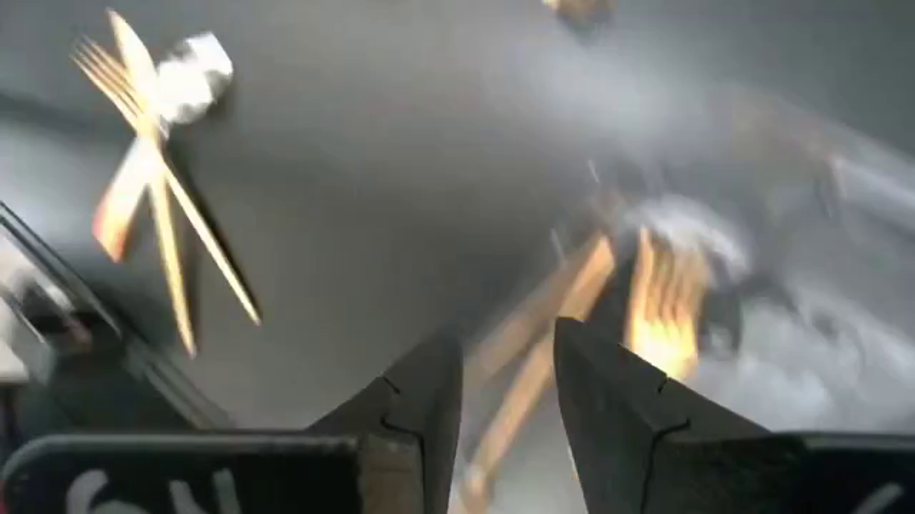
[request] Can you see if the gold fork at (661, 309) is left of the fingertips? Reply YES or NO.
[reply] NO.
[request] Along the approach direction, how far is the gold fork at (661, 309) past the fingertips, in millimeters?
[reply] Around 100 mm forward.
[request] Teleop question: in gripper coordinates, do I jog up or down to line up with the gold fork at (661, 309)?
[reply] You'd move down.
